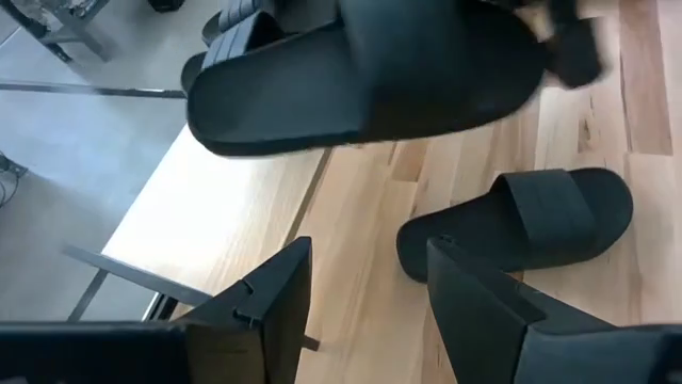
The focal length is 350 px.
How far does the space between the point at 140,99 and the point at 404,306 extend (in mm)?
2735

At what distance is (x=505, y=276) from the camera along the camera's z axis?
3.03 inches

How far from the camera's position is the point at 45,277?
182.7cm

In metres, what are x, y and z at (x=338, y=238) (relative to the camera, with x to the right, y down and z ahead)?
(-0.007, 0.057, 0.458)

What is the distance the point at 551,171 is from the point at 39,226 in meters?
2.674

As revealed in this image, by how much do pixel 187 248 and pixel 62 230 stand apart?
2.023m

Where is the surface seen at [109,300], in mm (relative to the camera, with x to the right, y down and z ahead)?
(-1120, 503, 1633)

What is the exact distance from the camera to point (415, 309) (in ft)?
1.261

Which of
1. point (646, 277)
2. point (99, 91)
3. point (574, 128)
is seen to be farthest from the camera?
point (99, 91)

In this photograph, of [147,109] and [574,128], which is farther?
[147,109]

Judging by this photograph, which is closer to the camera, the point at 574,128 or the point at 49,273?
the point at 574,128

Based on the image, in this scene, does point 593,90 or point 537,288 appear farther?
point 593,90

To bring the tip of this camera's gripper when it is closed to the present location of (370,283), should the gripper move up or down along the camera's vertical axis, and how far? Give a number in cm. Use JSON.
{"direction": "down", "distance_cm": 8.6}

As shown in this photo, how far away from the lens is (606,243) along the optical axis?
31.8cm

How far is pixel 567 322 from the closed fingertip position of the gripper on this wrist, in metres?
0.059

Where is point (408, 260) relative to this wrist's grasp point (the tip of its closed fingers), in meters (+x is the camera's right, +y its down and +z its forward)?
(0.064, 0.056, 0.285)

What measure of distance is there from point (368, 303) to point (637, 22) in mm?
555

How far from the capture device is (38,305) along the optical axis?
1736 millimetres

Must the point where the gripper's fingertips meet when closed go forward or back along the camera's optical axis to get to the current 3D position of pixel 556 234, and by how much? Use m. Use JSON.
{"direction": "forward", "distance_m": 0.214}

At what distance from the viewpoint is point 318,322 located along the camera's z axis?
40.8 cm

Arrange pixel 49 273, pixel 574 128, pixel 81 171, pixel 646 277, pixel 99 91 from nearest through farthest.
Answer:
pixel 646 277, pixel 574 128, pixel 49 273, pixel 81 171, pixel 99 91

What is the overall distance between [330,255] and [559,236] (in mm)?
257

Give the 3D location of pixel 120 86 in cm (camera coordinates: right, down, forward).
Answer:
(-173.4, -84.3, 266.5)

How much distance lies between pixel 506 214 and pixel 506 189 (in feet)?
0.098

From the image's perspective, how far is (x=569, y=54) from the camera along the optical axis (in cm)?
20.0

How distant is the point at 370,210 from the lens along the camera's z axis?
46.5cm

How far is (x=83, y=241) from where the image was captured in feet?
6.197
